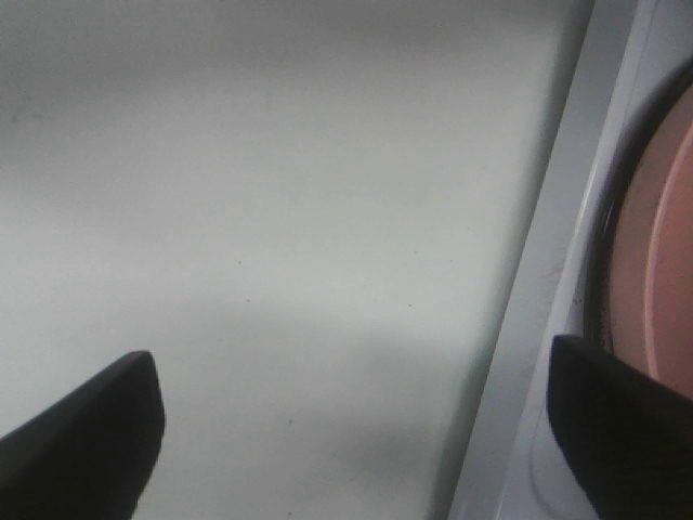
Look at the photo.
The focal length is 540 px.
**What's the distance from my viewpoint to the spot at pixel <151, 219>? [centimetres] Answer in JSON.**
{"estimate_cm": 21}

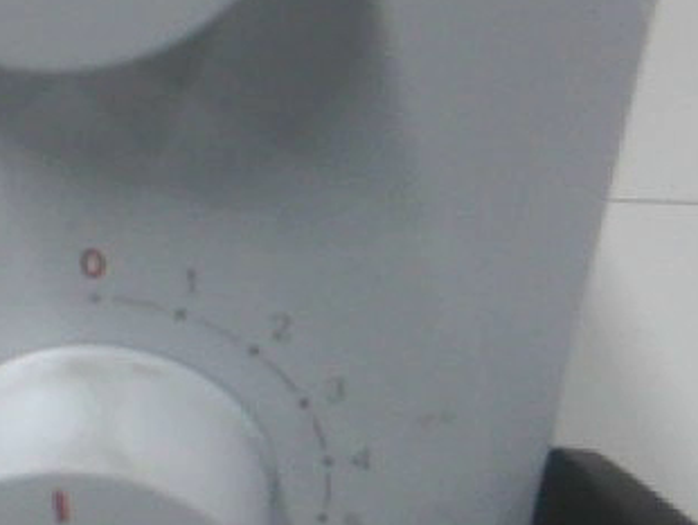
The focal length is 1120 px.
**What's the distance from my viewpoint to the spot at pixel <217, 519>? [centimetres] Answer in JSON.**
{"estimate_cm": 10}

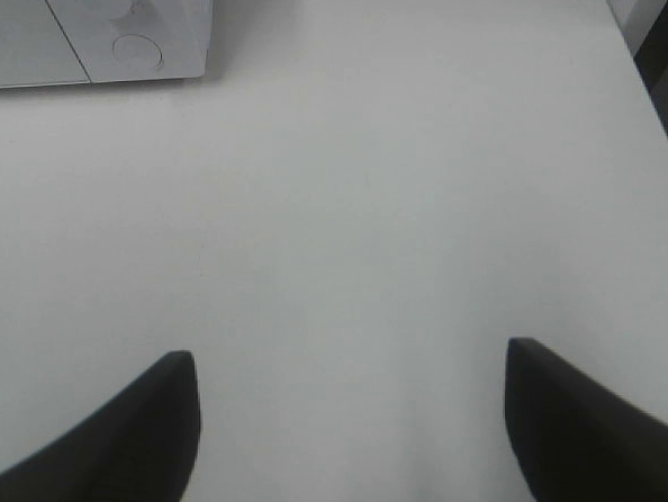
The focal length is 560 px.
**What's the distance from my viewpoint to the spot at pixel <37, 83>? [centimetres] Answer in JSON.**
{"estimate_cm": 46}

